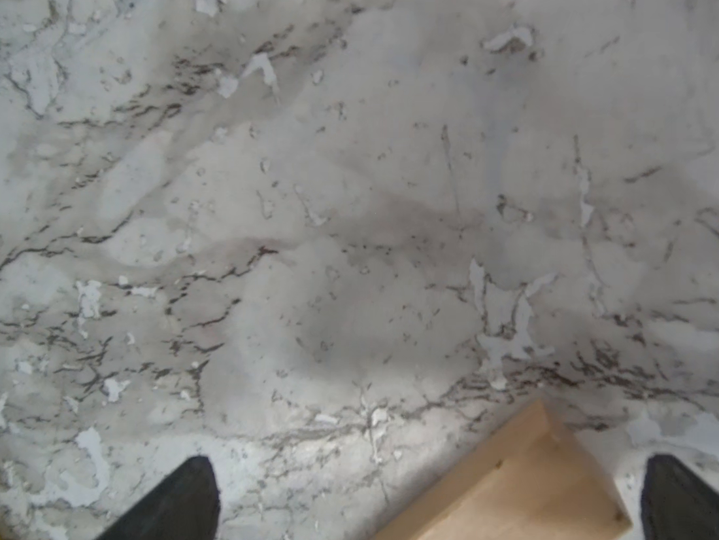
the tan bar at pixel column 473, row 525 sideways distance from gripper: 1.2 centimeters right
